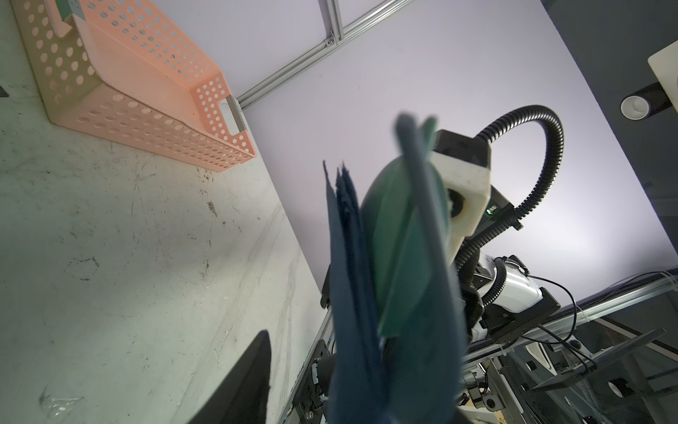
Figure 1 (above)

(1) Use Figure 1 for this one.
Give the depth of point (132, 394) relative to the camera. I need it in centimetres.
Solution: 20.6 centimeters
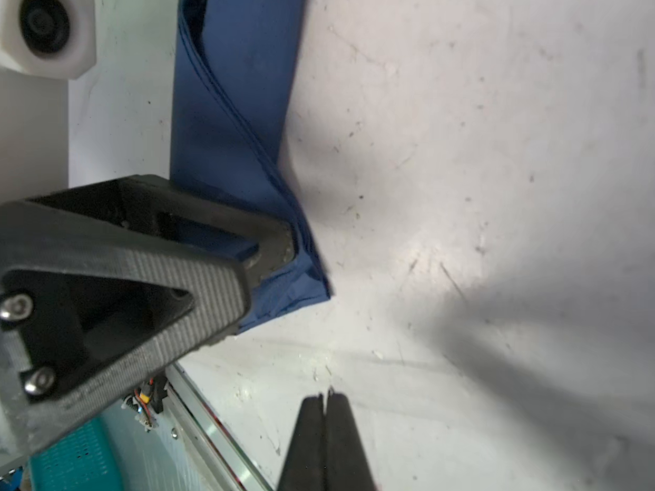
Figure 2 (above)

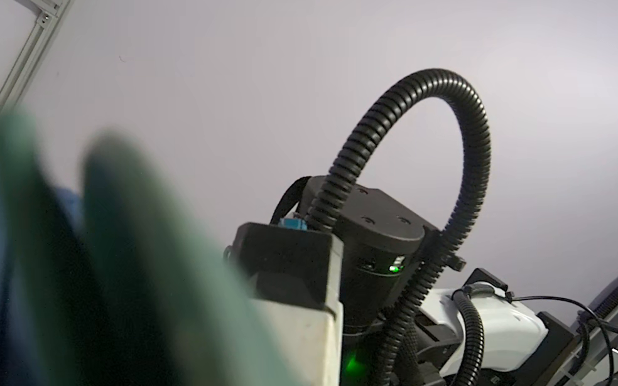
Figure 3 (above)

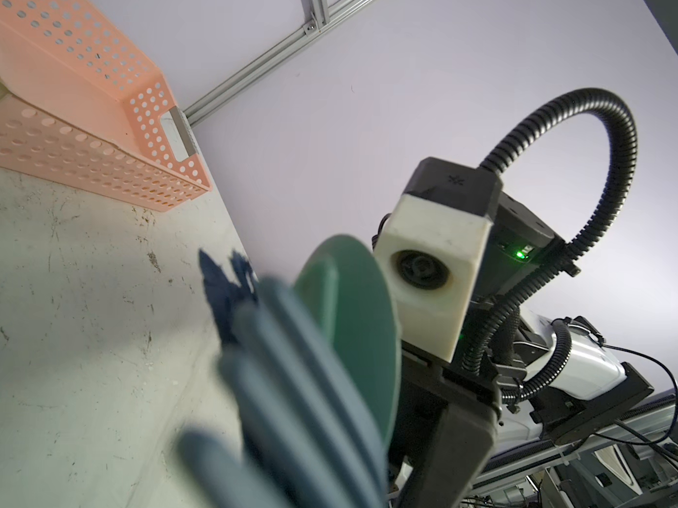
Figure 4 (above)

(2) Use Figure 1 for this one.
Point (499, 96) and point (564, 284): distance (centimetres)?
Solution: 54.8 centimeters
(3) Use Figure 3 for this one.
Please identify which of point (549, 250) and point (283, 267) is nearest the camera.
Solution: point (283, 267)
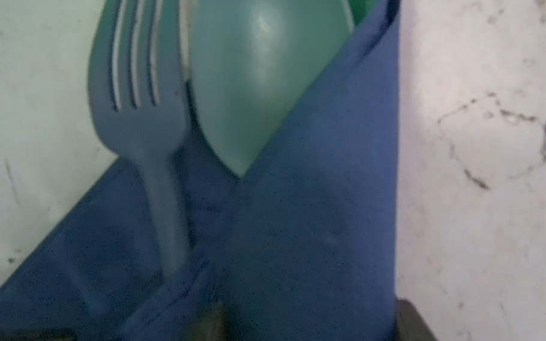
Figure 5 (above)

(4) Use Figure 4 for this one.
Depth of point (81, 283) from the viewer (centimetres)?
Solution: 28.1 centimeters
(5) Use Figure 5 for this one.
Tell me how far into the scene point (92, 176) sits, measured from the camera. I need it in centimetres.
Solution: 11.4 centimeters
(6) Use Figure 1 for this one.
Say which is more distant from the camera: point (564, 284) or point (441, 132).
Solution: point (564, 284)
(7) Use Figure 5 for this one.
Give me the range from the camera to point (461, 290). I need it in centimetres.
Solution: 9.8 centimeters
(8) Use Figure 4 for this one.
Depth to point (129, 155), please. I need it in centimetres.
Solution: 31.4 centimeters
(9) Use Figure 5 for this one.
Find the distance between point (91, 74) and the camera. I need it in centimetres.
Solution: 9.5 centimeters
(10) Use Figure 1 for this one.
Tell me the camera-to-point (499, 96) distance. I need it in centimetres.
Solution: 71.2 centimeters
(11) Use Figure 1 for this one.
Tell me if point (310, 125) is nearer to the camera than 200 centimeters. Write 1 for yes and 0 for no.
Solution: 1
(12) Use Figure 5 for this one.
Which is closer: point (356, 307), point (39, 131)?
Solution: point (356, 307)
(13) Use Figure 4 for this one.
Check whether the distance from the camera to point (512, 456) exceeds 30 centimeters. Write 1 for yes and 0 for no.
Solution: 1
